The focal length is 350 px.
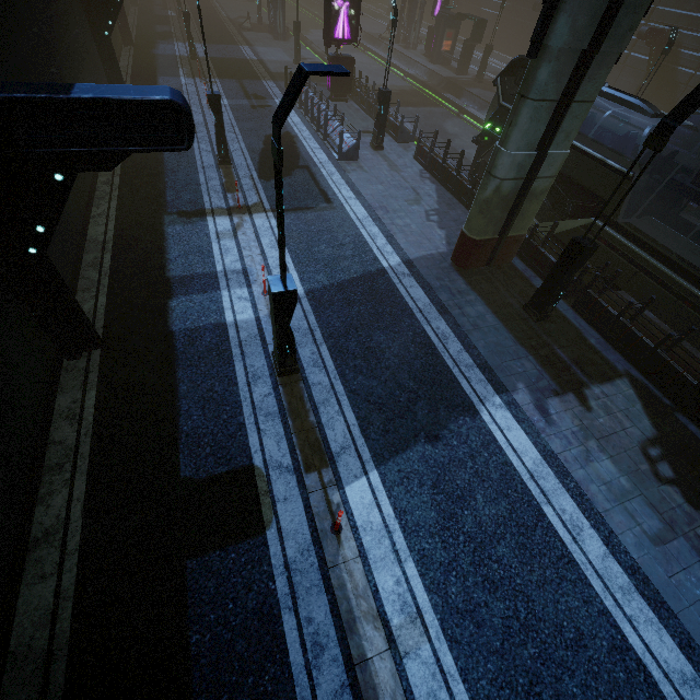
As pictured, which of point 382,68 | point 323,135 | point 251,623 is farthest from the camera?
point 382,68

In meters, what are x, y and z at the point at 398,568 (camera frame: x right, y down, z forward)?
(0.81, 3.63, 5.83)

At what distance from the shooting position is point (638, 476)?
7.39 metres

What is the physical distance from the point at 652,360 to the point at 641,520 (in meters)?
4.38

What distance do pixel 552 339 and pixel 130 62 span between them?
99.1 feet

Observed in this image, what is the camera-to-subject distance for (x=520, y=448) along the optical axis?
7.52 metres

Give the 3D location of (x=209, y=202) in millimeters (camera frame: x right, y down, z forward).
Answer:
(-5089, -5326, 12672)

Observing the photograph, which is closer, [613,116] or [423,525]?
[423,525]

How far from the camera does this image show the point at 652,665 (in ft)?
17.5

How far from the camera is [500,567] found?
6.00m

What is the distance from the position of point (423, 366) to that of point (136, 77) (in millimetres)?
25584

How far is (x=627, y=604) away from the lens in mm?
5840

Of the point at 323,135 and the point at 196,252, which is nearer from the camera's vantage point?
the point at 196,252

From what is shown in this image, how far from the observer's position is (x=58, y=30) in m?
11.8

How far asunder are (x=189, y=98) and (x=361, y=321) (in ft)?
62.5

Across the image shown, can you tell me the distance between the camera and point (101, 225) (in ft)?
36.4

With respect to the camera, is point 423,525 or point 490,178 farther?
point 490,178

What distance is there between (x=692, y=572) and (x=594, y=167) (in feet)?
35.3

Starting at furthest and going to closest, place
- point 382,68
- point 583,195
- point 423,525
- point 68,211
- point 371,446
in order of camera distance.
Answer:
1. point 382,68
2. point 583,195
3. point 68,211
4. point 371,446
5. point 423,525

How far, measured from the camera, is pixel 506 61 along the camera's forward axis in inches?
1495

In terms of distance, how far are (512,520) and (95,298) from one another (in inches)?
430

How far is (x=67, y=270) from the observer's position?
9219mm

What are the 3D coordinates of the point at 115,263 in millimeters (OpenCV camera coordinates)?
(-6714, -2488, 10016)
